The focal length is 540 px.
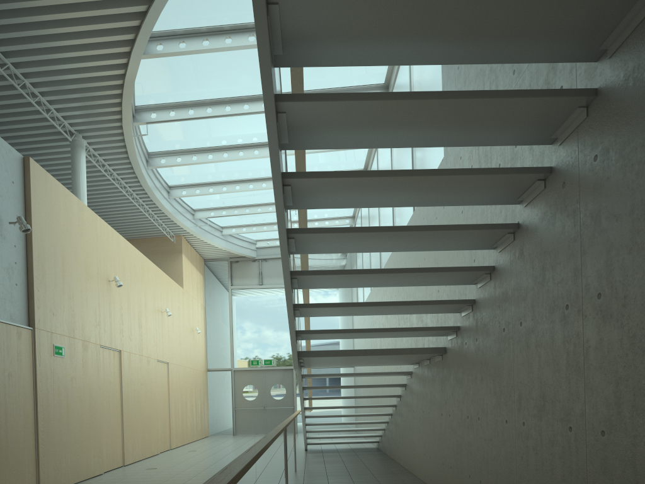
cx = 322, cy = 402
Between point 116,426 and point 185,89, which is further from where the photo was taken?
point 116,426

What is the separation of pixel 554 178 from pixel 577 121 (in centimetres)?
33

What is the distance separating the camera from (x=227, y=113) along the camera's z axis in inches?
341

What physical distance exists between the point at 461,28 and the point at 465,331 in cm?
277

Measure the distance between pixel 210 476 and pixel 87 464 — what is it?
5.94 feet

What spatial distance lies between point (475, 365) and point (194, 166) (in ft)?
29.3

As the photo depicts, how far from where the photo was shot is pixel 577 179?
8.94 ft

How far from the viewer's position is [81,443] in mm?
7668

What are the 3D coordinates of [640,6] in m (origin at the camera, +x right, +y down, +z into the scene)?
(1.28, -1.59, 2.15)

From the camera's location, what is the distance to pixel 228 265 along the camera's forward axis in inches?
675

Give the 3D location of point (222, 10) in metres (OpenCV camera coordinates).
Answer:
(-1.24, -4.82, 6.59)

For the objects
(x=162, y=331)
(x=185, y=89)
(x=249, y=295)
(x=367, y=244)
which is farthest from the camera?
(x=249, y=295)

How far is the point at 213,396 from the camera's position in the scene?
17.2 meters

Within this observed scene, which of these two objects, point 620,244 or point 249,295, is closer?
point 620,244

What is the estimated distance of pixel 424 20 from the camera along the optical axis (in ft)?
7.21

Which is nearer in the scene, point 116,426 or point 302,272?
point 302,272

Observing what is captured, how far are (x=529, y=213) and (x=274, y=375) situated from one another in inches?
560

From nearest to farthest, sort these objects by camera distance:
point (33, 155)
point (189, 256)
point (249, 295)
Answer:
point (33, 155), point (189, 256), point (249, 295)

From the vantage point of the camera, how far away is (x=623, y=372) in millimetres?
2368

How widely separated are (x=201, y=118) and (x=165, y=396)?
5.94m

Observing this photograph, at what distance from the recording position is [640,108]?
2.20m

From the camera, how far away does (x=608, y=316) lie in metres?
2.47

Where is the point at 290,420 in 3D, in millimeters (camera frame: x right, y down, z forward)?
(-350, 202, 5881)
